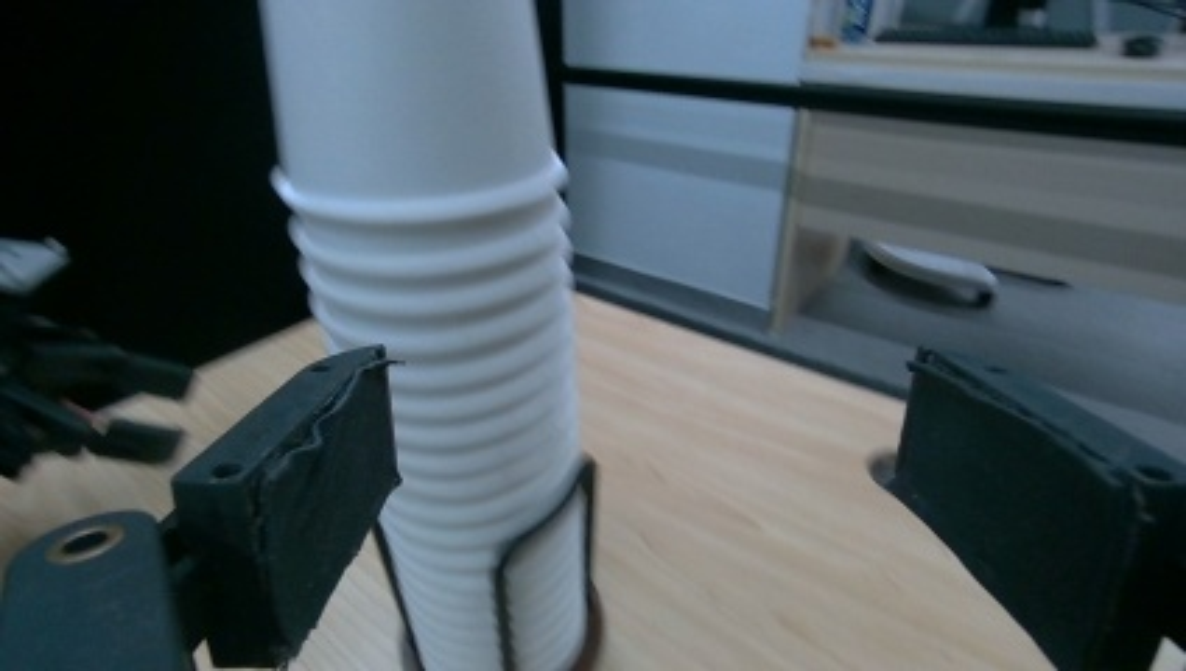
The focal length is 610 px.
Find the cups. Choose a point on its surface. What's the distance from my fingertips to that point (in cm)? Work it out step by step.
Where the fingertips would meet: at (640, 370), depth: about 11.2 cm
Cups: at (434, 348), depth: about 17.7 cm
Ahead = object depth - fingertip depth = 17.7 - 11.2 = 6.5 cm
Right of the fingertips: about -5.4 cm
Down from the fingertips: about -0.3 cm
Total distance = sqrt(ahead^2 + right^2 + down^2) = sqrt(6.5^2 + (-5.4)^2 + (-0.3)^2) = 8.5 cm
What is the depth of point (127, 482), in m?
0.436
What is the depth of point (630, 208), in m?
1.688
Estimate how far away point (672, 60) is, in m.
1.408
